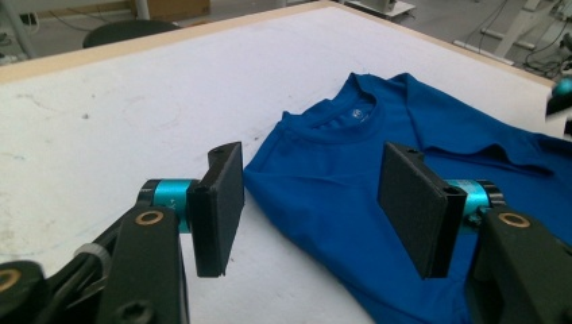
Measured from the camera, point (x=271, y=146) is 10 in away.
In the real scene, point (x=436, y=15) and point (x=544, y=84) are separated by 126 in, point to point.
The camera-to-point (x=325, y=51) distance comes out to 17 in.
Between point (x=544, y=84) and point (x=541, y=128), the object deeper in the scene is point (x=544, y=84).
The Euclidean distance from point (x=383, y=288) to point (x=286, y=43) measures 14 in.
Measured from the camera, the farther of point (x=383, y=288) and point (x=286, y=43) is point (x=286, y=43).
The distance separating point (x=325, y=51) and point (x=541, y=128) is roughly 11 in.
